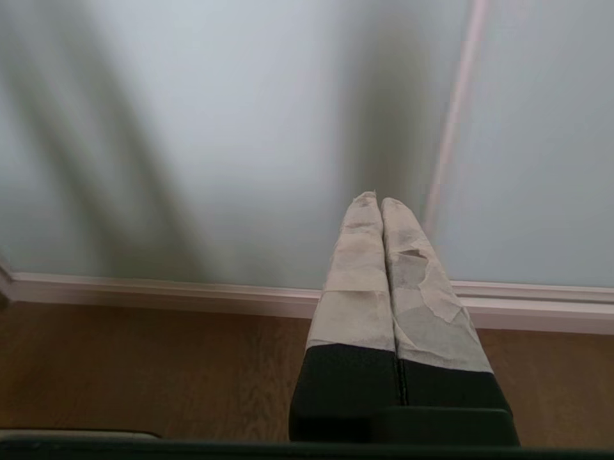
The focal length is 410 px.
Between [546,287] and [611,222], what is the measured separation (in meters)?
0.190

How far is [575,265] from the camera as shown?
0.703m

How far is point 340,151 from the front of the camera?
0.583m

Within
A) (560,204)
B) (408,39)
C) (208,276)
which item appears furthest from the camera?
(208,276)

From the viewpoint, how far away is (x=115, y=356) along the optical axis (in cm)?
84.9

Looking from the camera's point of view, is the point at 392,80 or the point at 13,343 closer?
the point at 392,80

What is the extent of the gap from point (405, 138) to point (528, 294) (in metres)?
0.464

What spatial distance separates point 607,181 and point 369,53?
0.396 metres

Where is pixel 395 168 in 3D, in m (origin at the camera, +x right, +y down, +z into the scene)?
(0.128, -0.089, 0.594)

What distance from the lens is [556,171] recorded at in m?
0.575

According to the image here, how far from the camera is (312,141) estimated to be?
0.575 m

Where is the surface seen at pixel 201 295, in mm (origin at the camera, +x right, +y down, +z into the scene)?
(-214, 133, 872)

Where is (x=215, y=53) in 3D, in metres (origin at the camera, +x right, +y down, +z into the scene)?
(-0.106, -0.207, 0.499)

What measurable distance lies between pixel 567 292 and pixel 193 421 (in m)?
0.736

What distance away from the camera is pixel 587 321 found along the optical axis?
82.0cm

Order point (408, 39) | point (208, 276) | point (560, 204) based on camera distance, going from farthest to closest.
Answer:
point (208, 276) → point (560, 204) → point (408, 39)

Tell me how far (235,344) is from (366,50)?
615mm

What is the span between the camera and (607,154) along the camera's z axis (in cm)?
53.9

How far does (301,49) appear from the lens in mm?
484

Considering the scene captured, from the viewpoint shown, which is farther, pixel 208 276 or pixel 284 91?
pixel 208 276

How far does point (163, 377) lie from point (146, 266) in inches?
8.44

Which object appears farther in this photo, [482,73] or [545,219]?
[545,219]

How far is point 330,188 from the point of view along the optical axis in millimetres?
634
